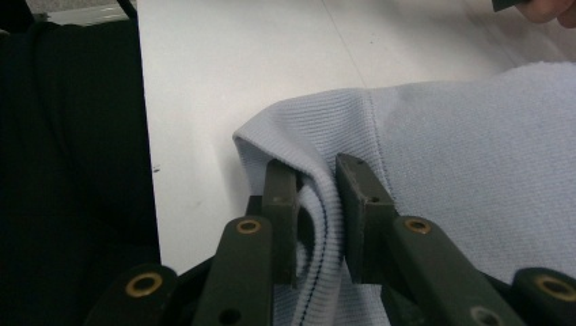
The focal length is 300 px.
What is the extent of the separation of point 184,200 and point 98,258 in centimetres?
13.0

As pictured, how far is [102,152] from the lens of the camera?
22.1cm

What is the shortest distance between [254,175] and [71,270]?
0.168m

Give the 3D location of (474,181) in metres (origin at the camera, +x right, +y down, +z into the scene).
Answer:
(0.066, 0.007, 0.104)

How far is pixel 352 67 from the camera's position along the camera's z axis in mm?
161

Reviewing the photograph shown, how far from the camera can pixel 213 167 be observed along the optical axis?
0.131 metres

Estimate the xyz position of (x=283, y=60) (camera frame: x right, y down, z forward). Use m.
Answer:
(-0.002, -0.055, 0.160)

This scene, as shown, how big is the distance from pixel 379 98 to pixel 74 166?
214 millimetres

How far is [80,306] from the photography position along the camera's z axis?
7.34 inches

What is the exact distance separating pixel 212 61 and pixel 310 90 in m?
0.054

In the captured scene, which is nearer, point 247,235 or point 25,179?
point 247,235

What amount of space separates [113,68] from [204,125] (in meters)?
0.162

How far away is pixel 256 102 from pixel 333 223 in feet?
0.268

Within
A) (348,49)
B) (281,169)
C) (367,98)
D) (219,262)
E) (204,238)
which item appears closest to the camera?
(219,262)

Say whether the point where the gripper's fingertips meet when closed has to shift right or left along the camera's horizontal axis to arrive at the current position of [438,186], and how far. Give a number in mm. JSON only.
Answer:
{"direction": "right", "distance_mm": 47}

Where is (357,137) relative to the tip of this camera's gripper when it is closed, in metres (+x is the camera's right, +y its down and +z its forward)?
(0.021, -0.017, 0.015)

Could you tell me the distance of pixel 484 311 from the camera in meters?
0.047

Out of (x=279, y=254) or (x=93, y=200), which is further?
(x=93, y=200)

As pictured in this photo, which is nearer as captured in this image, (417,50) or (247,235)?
(247,235)

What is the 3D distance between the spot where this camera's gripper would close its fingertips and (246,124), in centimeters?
3.5

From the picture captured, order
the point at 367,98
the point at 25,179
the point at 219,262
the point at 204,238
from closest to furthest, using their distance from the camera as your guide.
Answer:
the point at 219,262 < the point at 204,238 < the point at 367,98 < the point at 25,179

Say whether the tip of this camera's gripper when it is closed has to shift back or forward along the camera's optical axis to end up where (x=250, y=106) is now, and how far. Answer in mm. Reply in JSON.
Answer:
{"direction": "forward", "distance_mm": 34}

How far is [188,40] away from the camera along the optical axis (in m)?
0.162

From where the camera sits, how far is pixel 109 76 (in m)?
0.241

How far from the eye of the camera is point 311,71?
0.158 metres

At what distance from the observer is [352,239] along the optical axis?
82mm

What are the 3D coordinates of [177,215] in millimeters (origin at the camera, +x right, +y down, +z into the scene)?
(-45, 22, 121)
